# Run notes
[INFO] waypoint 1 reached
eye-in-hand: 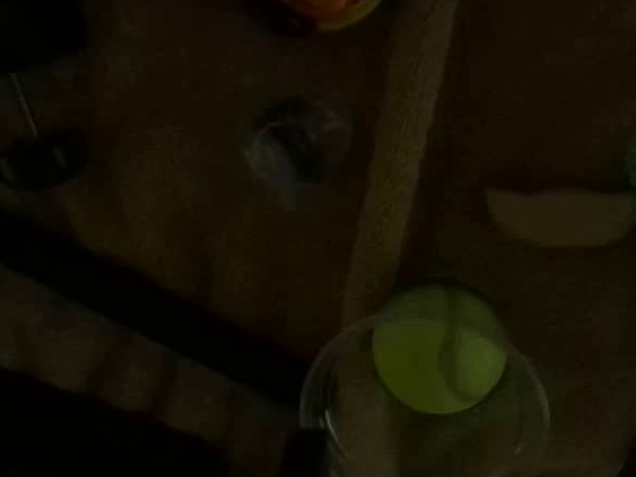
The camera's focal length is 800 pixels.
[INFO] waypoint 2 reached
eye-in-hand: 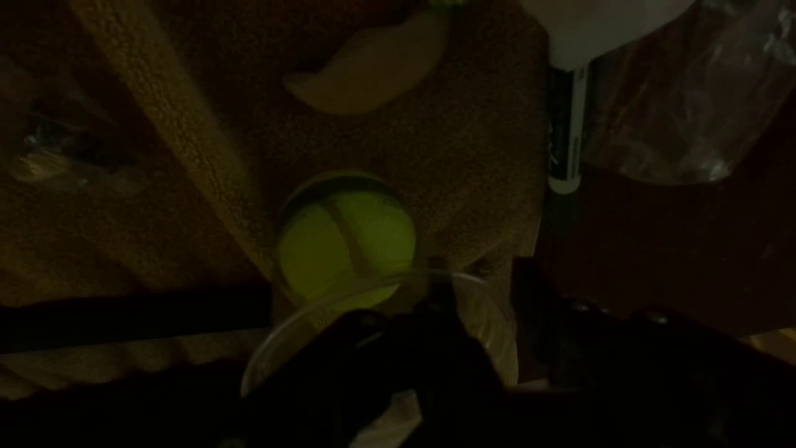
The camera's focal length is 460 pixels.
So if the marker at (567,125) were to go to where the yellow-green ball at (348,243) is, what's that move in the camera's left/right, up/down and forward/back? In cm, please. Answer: left 10.0 cm, down 5.4 cm and back 2.2 cm
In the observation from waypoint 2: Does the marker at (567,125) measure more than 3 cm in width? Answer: no
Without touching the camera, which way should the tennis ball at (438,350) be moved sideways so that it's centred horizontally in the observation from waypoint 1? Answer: left
